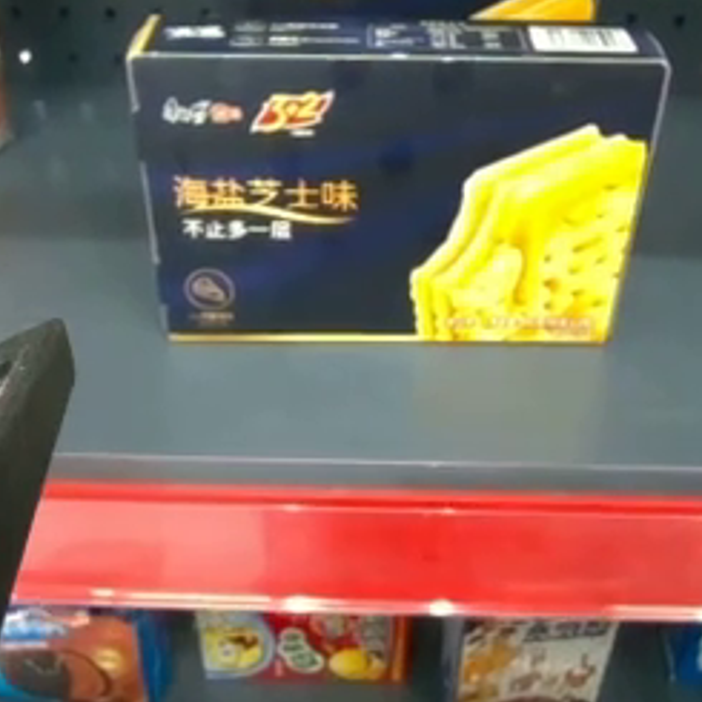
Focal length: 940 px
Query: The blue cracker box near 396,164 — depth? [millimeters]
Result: 292mm
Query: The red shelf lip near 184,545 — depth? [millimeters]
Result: 291mm
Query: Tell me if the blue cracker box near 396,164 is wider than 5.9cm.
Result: yes
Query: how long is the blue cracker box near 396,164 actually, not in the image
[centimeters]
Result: 15.7cm
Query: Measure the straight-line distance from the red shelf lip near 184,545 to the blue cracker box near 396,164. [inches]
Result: 5.4in
